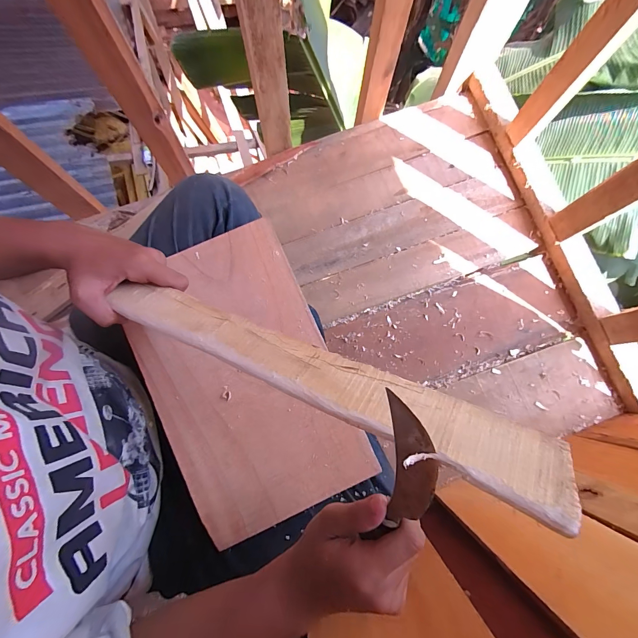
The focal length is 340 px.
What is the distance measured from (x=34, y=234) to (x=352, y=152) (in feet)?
1.880

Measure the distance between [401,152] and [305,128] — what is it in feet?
1.836

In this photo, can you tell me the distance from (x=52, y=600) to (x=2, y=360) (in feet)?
0.564

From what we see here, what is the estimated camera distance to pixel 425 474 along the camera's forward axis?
19.4 cm

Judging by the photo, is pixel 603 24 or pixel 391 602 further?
pixel 603 24

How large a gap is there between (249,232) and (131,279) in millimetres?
145

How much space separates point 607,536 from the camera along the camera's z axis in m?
0.341

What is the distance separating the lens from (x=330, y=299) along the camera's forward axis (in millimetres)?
646

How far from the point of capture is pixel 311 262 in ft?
2.159

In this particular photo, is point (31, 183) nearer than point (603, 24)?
No

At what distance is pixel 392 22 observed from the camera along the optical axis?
0.515 meters

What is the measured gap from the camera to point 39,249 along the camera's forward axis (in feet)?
1.074

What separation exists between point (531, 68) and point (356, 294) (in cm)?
130.5

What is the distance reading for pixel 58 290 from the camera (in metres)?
0.639

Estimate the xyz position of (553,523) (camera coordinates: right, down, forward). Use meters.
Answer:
(0.110, 0.095, 0.157)

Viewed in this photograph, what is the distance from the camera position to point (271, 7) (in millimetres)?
444

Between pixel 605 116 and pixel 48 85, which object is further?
pixel 48 85

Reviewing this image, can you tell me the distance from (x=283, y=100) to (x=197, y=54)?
1.222 ft

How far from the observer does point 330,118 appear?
1.054 meters

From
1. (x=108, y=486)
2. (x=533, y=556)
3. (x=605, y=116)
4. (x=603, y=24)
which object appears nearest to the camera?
(x=108, y=486)

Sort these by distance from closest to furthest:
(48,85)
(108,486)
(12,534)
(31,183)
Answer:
(12,534)
(108,486)
(31,183)
(48,85)

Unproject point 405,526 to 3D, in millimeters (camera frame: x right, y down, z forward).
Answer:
(59, 141, 228)

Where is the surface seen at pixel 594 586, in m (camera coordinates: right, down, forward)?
(0.240, 0.233, 0.293)
